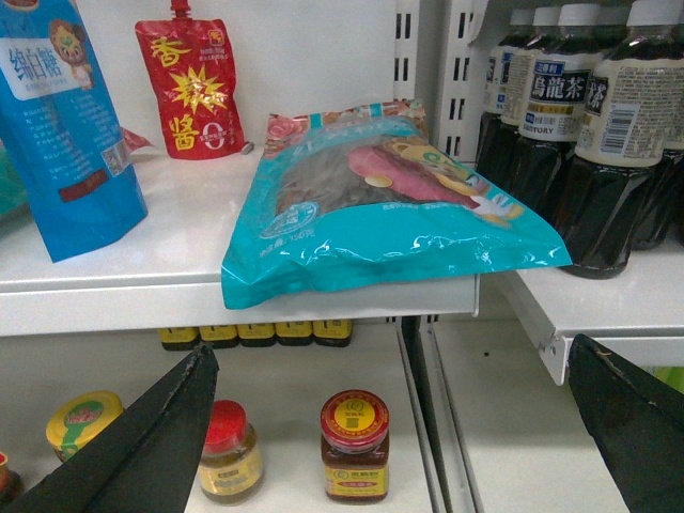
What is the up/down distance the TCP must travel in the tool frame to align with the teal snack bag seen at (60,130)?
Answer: 5 millimetres up
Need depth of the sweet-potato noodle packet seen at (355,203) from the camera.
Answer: Roughly 281 millimetres
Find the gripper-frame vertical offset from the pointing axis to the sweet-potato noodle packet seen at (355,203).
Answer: 37 millimetres down
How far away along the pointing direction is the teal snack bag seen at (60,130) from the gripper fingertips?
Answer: Roughly 215 millimetres
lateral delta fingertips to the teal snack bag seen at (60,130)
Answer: 200 millimetres to the left
